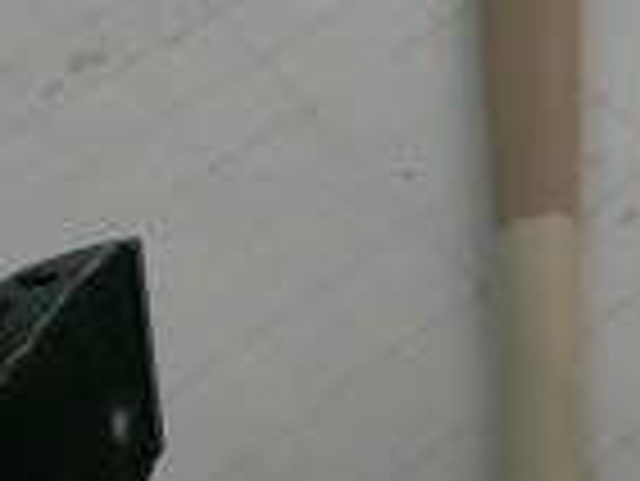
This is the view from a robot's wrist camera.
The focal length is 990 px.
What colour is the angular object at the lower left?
It is very dark, close to black.
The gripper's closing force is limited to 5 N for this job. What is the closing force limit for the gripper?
5 N
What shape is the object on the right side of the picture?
Long, narrow and rod-like
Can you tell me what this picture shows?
A blurry close view of a pale surface marked with faint crossing lines, with a two-tone brown and beige rod-like object on the right and a dark angular part at the lower left.
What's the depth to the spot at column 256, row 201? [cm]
20.1 centimeters.
